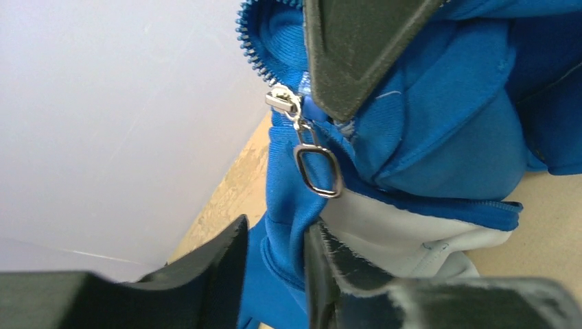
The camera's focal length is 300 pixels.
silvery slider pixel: (x=285, y=101)
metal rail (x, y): No metal rail in view
